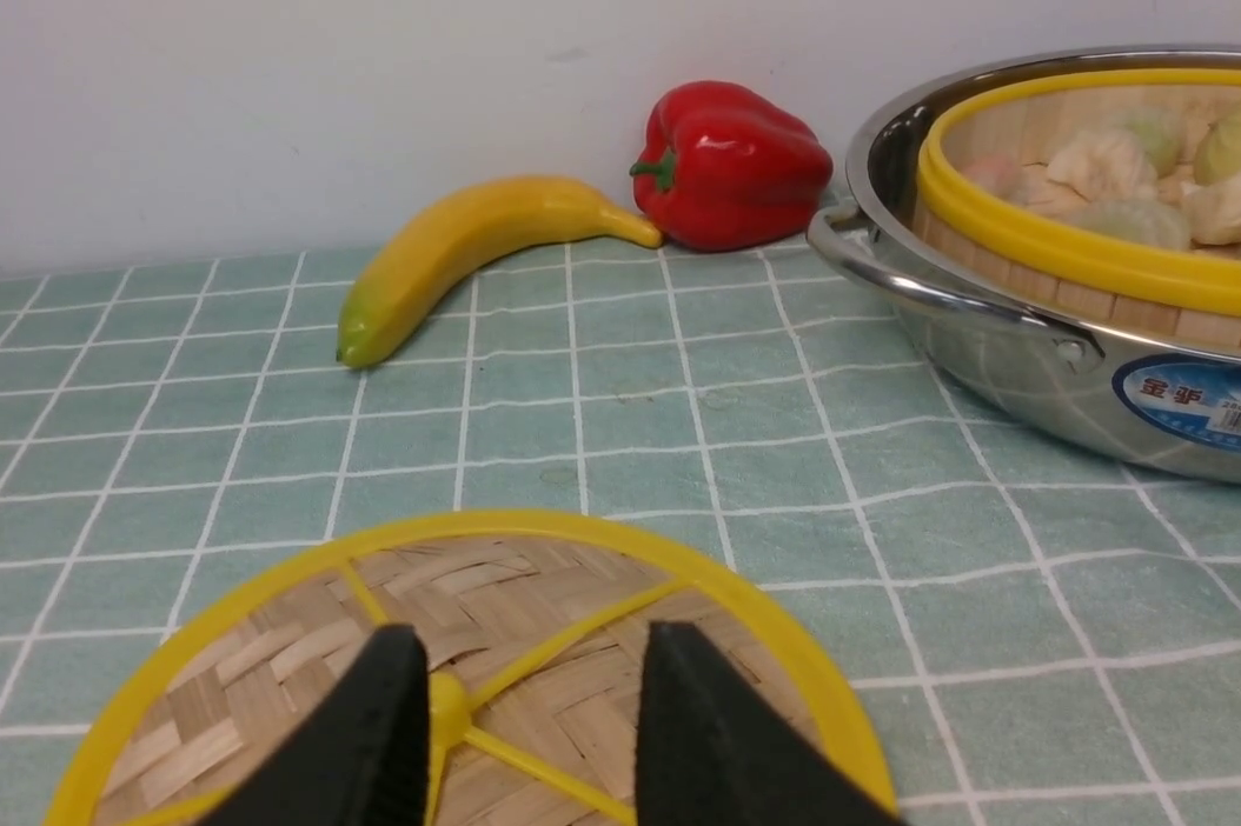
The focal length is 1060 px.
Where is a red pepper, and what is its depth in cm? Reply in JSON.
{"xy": [734, 162], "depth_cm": 49.4}
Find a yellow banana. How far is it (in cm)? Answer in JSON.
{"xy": [503, 215], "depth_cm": 53.1}
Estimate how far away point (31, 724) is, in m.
0.330
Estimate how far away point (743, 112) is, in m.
0.499
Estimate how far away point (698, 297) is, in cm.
49.8
